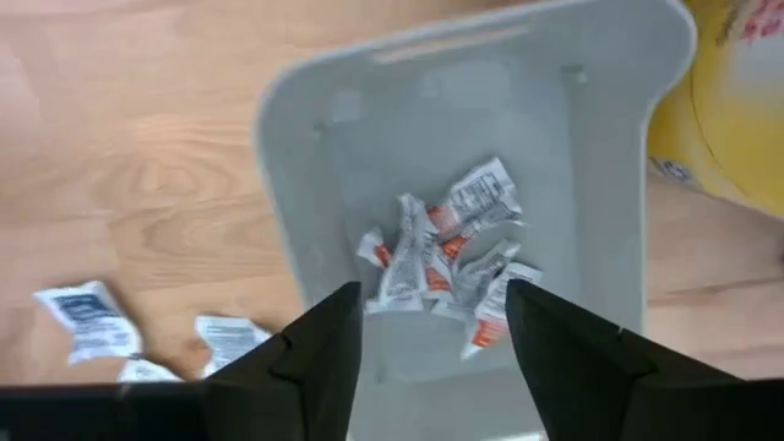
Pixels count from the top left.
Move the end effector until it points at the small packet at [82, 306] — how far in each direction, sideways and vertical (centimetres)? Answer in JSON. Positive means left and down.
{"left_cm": 19.0, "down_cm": 6.6}
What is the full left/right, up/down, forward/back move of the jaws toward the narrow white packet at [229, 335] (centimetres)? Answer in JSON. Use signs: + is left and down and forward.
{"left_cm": 10.8, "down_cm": 8.5, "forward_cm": 9.9}
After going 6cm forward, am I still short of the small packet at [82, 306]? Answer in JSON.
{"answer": true}
